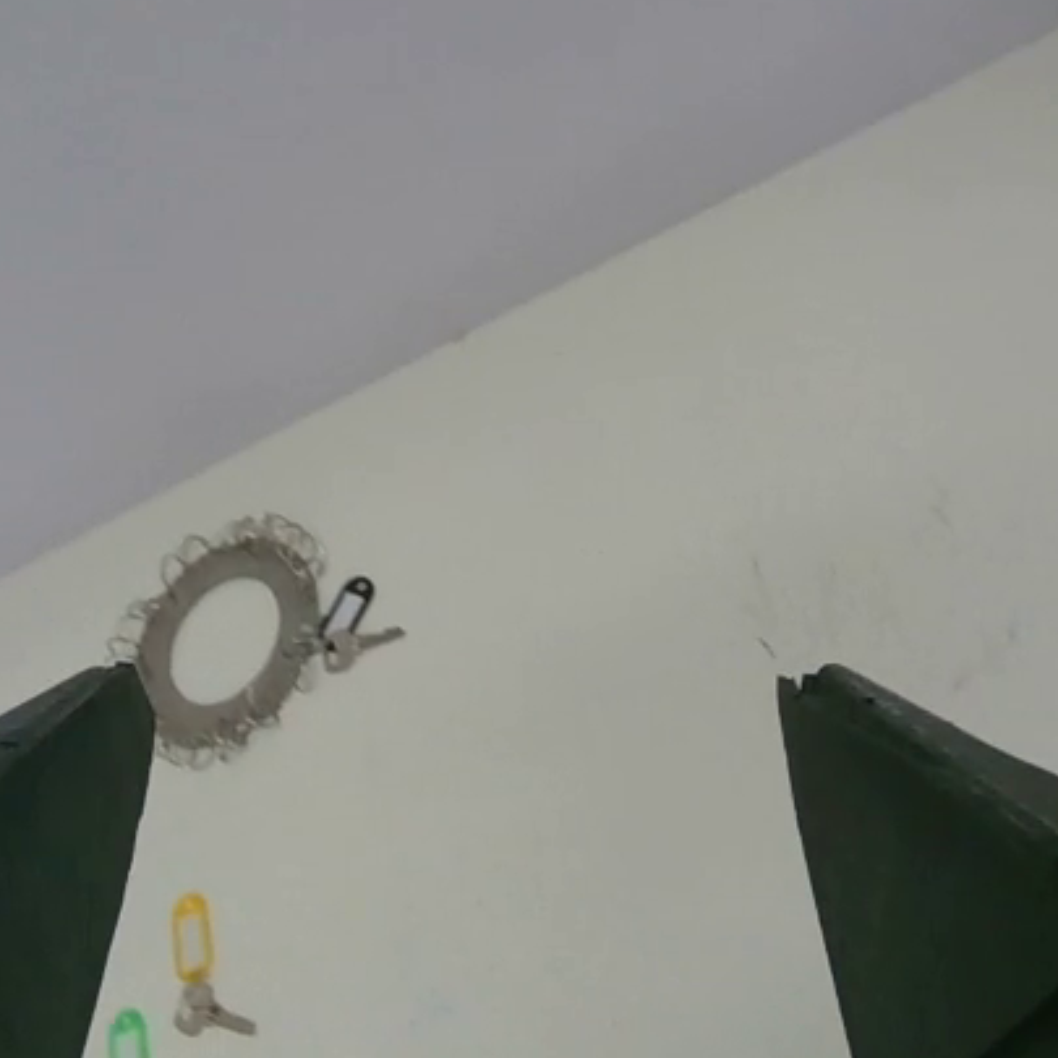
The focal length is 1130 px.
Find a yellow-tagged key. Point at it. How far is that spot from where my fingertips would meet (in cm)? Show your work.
Where the fingertips would meet: at (462, 688), depth ≈ 14.9 cm
Yellow-tagged key: at (189, 915), depth ≈ 62.1 cm
Ahead = object depth - fingertip depth = 62.1 - 14.9 = 47.2 cm
Right of the fingertips ≈ -15.5 cm
Down from the fingertips ≈ 18.2 cm
Straight-line distance = sqrt(ahead^2 + right^2 + down^2) = sqrt(47.2^2 + (-15.5)^2 + 18.2^2) = 52.9 cm
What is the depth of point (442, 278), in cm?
69.5
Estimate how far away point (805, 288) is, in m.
0.625
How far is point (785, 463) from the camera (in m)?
0.579
